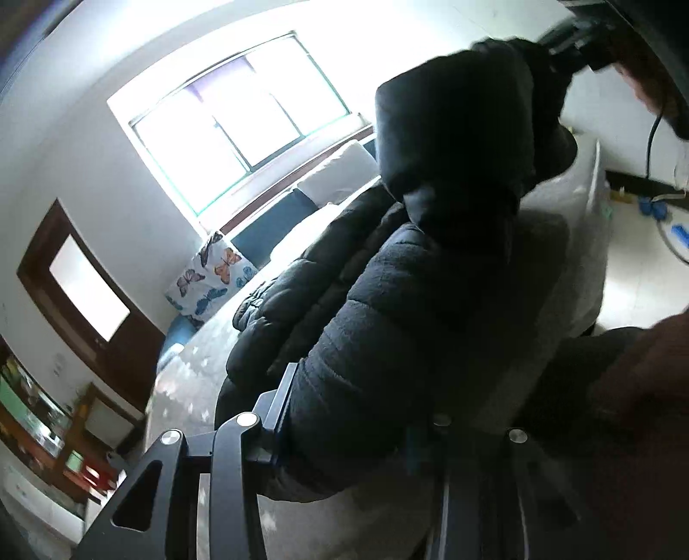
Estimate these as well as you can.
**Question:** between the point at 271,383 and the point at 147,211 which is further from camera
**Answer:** The point at 147,211.

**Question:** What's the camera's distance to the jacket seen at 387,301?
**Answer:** 96 mm.

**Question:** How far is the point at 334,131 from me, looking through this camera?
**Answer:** 2463 mm.

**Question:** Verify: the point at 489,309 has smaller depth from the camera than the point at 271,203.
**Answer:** Yes.

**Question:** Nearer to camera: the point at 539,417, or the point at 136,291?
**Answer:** The point at 539,417.

